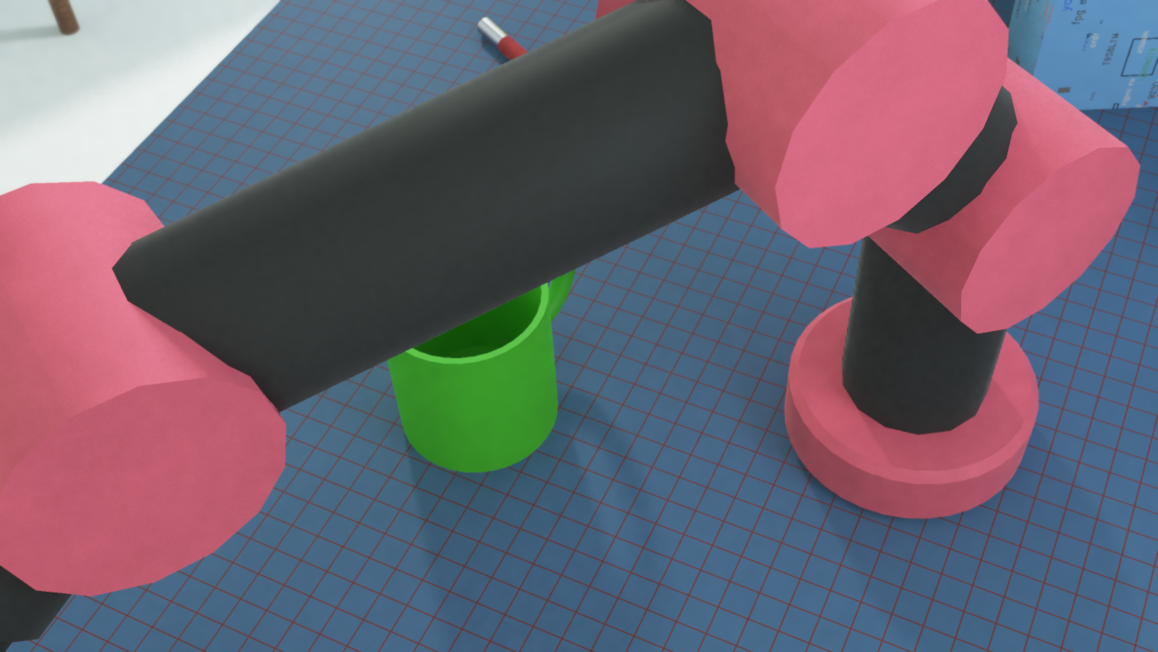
[INFO] nearest to cam (the battery located at 500,39|the spot at pixel 734,507): The spot at pixel 734,507
[INFO] the spot at pixel 944,484 depth value: 57.8 cm
[INFO] the spot at pixel 1084,283 observed depth: 68.7 cm
[INFO] Distance (the battery located at 500,39, the spot at pixel 938,338): 37.8 cm
[INFO] estimated depth of the spot at pixel 930,390: 56.5 cm
[INFO] the spot at pixel 1033,348 observed depth: 66.1 cm
[INFO] the spot at pixel 694,611 range from camera: 57.8 cm
